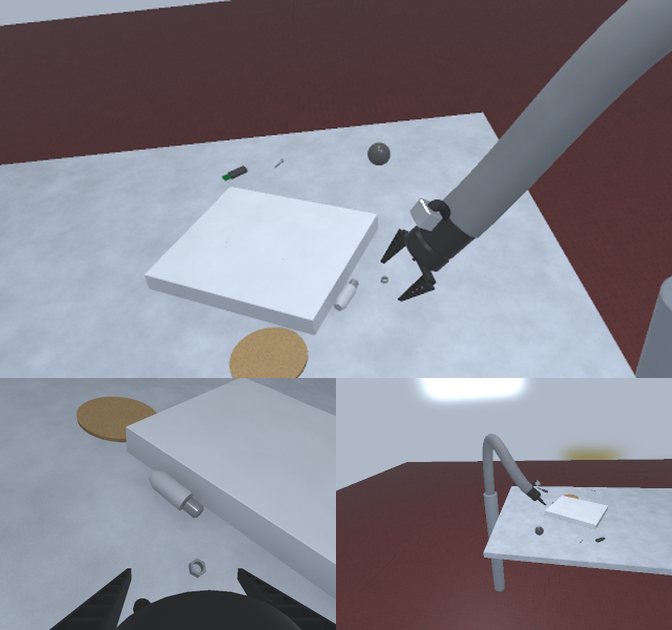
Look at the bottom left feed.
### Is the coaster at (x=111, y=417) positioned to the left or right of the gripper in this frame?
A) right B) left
B

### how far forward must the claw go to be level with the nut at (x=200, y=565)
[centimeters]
1.1 centimeters.

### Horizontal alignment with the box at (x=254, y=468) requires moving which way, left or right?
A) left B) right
B

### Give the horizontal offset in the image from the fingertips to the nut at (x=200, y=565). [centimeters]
1.1 centimeters right.

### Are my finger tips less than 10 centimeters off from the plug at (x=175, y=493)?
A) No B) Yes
B

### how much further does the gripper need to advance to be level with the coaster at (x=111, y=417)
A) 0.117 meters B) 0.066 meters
A

